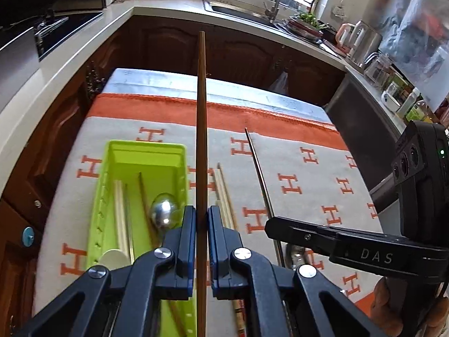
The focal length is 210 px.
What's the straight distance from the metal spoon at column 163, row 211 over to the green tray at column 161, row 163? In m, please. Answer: 0.085 m
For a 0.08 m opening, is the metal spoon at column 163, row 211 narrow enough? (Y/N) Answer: Y
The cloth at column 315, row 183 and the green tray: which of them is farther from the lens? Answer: The cloth
